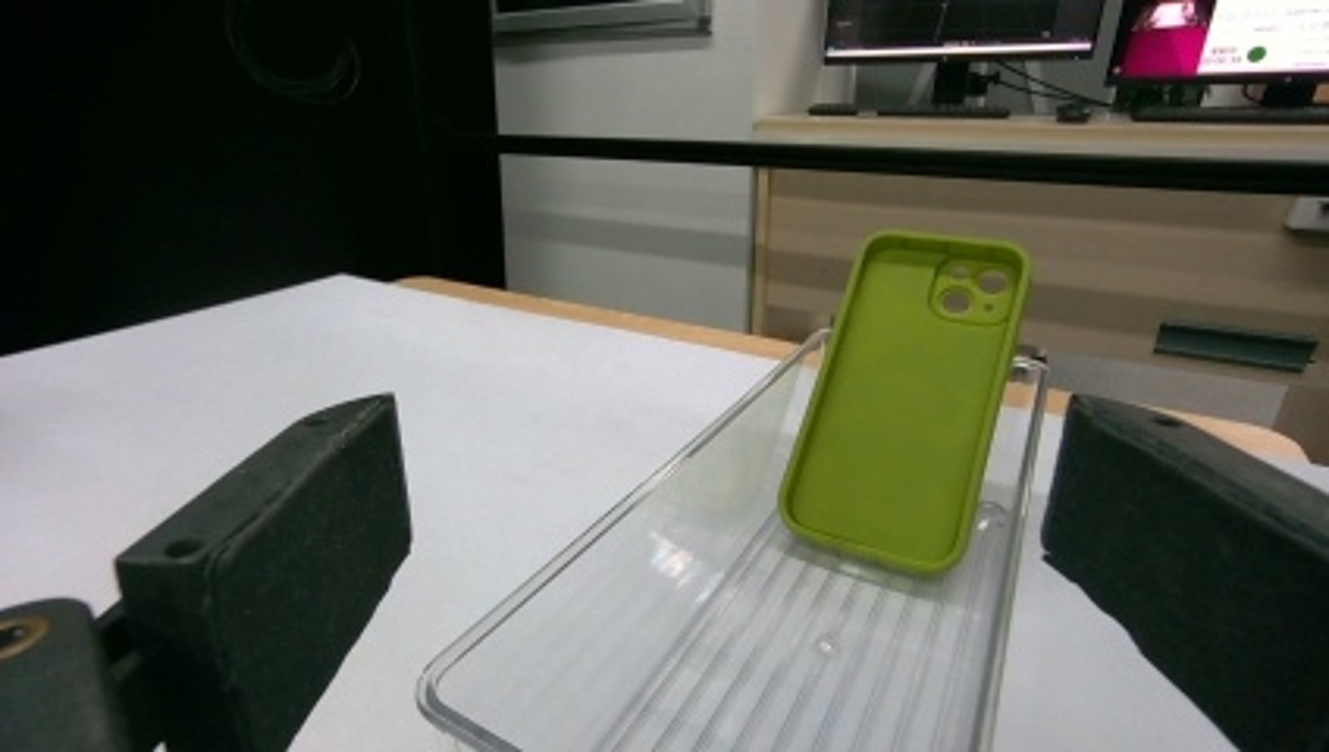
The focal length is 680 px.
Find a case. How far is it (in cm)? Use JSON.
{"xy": [910, 402], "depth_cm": 29.3}
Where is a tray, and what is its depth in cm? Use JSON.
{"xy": [691, 643], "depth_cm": 23.4}
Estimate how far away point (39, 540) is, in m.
0.292
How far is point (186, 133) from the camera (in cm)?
127.9
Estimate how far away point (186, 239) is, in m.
1.300
